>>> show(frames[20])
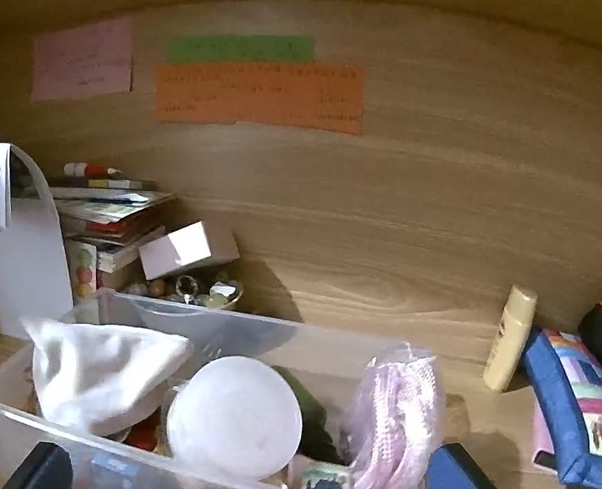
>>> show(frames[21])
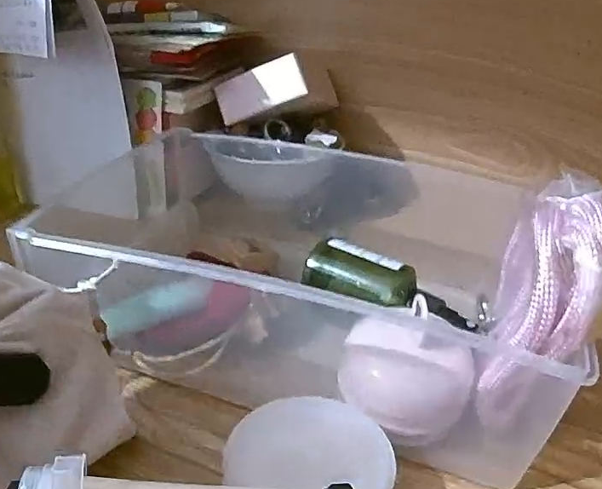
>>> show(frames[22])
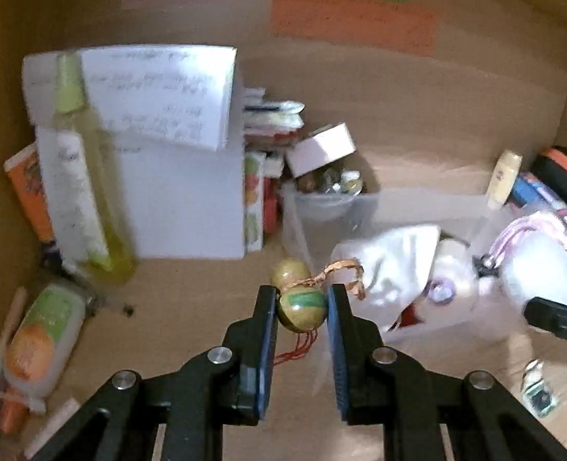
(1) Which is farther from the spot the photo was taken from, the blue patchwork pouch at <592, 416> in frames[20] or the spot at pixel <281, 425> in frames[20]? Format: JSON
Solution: {"answer": "blue patchwork pouch at <592, 416> in frames[20]"}
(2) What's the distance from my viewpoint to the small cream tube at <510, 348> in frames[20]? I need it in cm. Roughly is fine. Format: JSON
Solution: {"answer_cm": 35}
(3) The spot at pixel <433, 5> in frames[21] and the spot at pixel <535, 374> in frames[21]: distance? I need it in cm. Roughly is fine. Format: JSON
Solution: {"answer_cm": 31}
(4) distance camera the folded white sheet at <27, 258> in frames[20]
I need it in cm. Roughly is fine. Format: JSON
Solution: {"answer_cm": 34}
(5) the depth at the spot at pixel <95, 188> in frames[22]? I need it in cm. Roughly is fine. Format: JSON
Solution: {"answer_cm": 23}
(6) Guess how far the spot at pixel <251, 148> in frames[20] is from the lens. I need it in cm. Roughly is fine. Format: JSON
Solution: {"answer_cm": 41}
